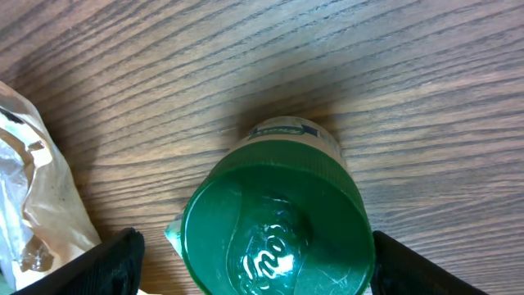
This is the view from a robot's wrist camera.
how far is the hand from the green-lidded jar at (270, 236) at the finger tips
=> 10 millimeters
